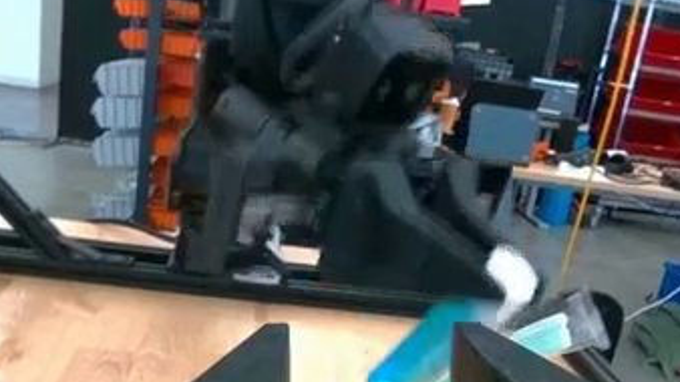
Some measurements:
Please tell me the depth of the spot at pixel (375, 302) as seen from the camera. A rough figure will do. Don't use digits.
two feet
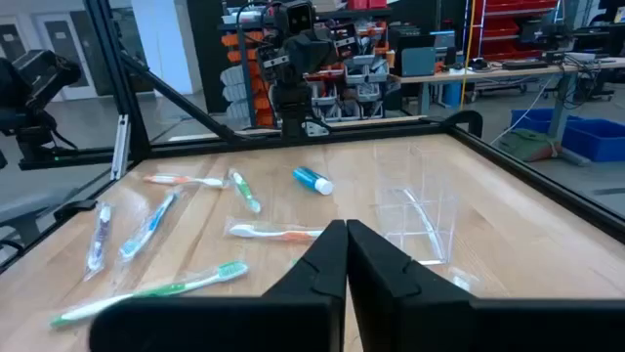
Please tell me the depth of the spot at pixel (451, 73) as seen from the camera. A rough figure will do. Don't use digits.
seven feet
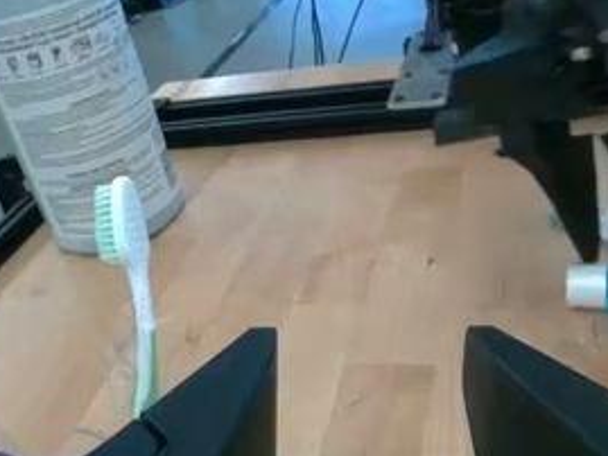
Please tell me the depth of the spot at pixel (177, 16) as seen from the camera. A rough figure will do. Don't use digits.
fourteen feet
